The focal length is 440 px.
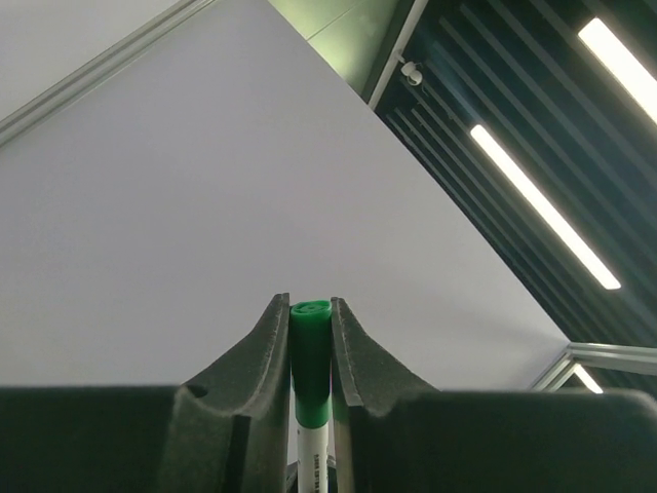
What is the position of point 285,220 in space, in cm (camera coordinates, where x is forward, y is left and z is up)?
(86.1, 8.3, 5.1)

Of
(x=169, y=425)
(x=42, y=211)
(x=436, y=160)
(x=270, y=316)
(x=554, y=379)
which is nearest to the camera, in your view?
(x=169, y=425)

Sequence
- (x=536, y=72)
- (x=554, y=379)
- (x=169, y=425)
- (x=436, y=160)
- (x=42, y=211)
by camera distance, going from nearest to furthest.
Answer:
1. (x=169, y=425)
2. (x=42, y=211)
3. (x=554, y=379)
4. (x=536, y=72)
5. (x=436, y=160)

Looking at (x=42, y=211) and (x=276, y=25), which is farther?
(x=276, y=25)

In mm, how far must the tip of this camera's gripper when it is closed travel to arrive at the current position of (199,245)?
725

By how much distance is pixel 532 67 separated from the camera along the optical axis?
210.5 cm

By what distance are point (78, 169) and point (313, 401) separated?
33.81 inches

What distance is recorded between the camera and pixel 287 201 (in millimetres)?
867

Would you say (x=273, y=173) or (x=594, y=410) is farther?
(x=273, y=173)

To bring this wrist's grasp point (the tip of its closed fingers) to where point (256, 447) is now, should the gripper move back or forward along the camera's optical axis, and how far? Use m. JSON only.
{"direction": "back", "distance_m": 0.095}

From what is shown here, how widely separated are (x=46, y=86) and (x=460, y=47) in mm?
2027

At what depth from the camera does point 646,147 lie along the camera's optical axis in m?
1.966

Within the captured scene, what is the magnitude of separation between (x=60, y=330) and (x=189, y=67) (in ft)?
1.822

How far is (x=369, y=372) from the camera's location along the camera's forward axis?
0.084 metres

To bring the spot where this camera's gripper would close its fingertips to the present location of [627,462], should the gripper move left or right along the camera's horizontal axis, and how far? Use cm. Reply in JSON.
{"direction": "right", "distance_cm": 2.6}

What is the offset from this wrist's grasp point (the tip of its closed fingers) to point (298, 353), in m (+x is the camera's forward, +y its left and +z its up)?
(-0.026, 0.003, -0.010)

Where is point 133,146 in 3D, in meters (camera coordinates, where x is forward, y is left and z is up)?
(0.842, 0.375, 0.193)

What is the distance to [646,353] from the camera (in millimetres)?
775

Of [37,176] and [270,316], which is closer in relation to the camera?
[270,316]

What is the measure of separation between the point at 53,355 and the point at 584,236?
2.771 meters

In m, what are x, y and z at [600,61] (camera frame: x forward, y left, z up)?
(1.758, -1.075, 0.734)

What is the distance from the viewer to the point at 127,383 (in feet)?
2.544

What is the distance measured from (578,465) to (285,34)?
99.3 cm

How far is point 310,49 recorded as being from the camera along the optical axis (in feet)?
2.987

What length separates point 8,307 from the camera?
76.8cm

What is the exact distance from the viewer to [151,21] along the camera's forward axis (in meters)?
0.848

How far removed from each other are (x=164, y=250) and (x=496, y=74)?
200.4cm
